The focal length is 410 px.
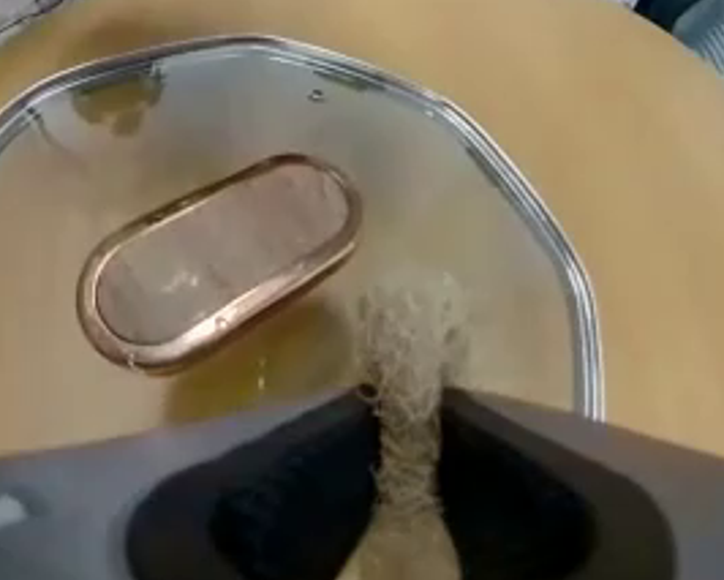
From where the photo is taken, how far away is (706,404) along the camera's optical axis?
0.622ft

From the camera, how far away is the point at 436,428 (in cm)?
10.8

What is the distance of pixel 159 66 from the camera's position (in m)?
0.19

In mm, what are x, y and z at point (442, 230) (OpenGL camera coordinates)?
(38, 28, -191)

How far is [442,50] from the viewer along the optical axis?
0.25m

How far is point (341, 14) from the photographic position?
239 millimetres

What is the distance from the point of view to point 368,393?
0.363 ft

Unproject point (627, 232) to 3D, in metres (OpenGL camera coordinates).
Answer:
(0.164, 0.029, -0.223)

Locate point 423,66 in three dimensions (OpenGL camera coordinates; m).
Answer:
(0.038, 0.143, -0.236)

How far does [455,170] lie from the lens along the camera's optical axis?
20.6 centimetres

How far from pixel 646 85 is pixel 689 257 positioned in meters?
0.20

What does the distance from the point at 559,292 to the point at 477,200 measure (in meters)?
0.06

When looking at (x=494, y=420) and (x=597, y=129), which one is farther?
(x=597, y=129)

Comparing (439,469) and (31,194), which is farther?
(31,194)

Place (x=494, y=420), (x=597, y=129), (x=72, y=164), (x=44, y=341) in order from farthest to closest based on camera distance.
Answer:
1. (x=597, y=129)
2. (x=72, y=164)
3. (x=44, y=341)
4. (x=494, y=420)

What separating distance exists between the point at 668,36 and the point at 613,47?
0.18m

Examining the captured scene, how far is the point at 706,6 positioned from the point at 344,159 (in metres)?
1.40

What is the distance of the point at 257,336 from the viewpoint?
0.522 ft

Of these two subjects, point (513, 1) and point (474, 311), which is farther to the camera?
point (513, 1)

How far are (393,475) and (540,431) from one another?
0.04 m

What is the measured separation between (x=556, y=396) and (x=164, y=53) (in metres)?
0.26

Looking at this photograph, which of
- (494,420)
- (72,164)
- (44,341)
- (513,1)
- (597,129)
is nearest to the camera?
(494,420)

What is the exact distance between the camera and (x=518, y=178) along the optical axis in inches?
8.05
